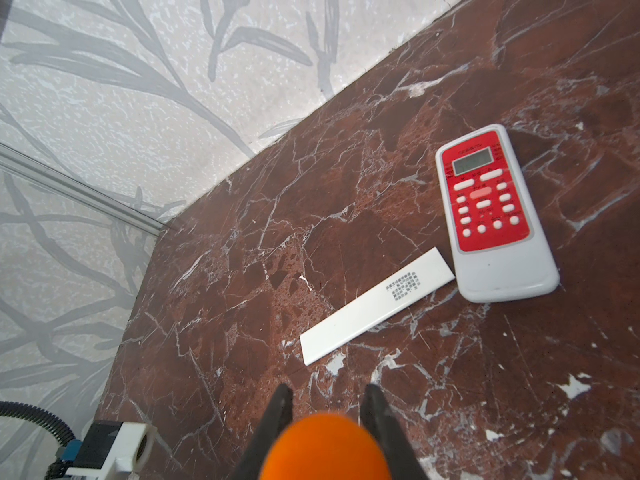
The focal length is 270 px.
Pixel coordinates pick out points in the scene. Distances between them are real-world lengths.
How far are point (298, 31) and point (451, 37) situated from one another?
21.4 centimetres

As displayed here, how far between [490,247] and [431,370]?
3.52 inches

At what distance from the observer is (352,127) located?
1.198ft

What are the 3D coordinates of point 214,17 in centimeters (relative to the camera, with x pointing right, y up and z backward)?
(-15.0, 29.8, -39.0)

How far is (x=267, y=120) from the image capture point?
20.27 inches

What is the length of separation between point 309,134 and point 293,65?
10.9cm

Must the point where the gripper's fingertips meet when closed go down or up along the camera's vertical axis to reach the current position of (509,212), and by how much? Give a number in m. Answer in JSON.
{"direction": "up", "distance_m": 0.068}

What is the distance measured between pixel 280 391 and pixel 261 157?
471 millimetres

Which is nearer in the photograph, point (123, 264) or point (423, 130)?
point (423, 130)

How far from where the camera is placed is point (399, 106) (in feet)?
1.054

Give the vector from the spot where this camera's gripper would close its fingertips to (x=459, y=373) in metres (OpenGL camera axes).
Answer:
(0.092, -0.032, -0.083)

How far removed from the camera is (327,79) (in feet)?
1.479

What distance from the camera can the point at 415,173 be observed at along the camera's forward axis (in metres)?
0.267

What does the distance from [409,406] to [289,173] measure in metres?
0.327

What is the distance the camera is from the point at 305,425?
70mm

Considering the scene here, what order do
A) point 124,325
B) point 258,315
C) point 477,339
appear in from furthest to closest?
point 124,325 > point 258,315 > point 477,339

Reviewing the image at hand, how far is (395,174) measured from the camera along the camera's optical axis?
28.3 centimetres

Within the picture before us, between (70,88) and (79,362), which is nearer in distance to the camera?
(70,88)

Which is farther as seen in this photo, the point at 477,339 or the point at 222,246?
the point at 222,246

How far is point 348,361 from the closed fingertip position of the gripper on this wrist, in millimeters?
146

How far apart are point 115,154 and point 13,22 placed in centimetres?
22.2

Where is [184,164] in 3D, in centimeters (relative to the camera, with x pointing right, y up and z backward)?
(-29.9, 15.6, -60.2)

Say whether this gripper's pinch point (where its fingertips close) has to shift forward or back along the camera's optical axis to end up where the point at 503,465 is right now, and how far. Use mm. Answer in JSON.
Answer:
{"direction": "forward", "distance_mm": 53}

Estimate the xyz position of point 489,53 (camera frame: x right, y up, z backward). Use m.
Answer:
(0.170, 0.175, -0.269)

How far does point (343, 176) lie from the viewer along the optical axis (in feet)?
1.096

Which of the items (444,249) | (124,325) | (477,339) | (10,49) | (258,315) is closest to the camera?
(477,339)

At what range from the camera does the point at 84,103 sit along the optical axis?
49.1 centimetres
